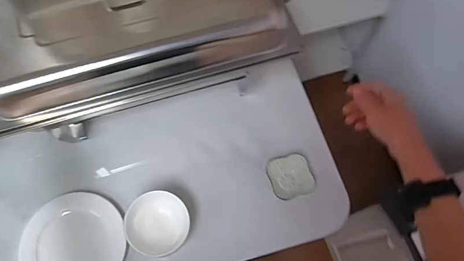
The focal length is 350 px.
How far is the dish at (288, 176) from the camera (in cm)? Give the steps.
Edges: (283, 155), (297, 197)
Real span ≈ 9.1 cm
Apparent span = sqrt((297 - 283)^2 + (197 - 155)^2) = 44 px
Depth = focal length * real span / apparent span = 350 * 9.1 / 44 = 72.4 cm
